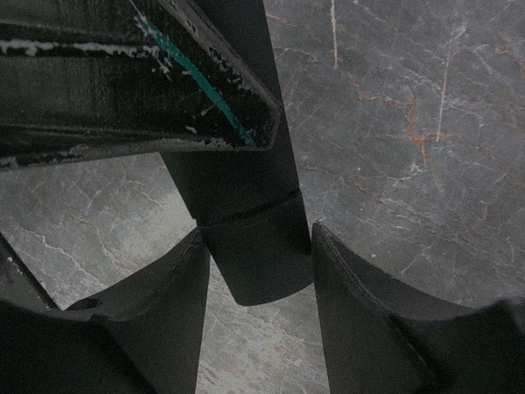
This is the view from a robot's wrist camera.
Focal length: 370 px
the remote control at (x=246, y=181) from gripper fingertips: 3.8cm
